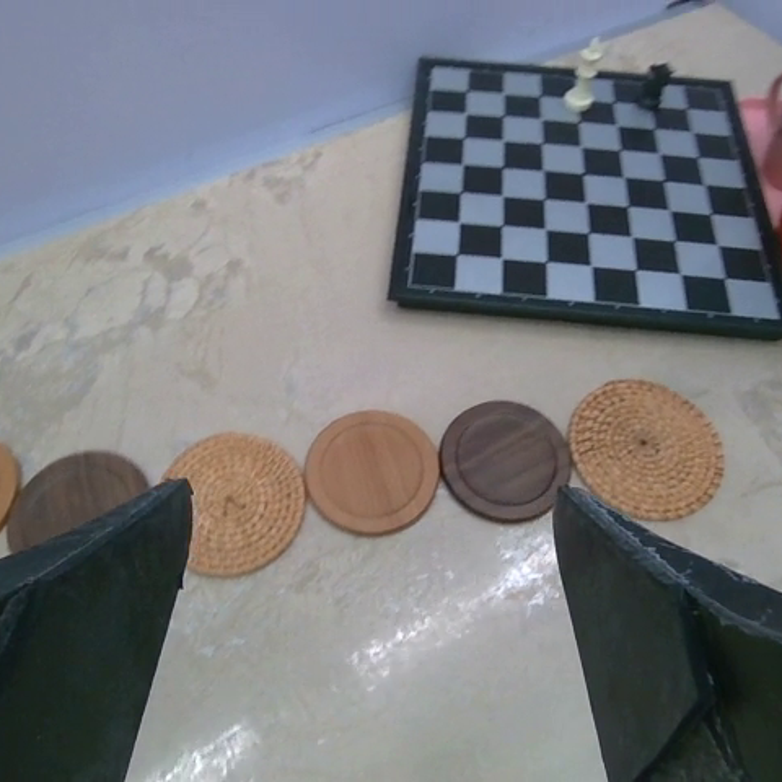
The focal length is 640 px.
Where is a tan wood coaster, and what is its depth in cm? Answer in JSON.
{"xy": [372, 465], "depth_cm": 42.9}
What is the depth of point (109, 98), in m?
0.508
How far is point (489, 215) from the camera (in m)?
0.528
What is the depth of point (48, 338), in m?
0.482
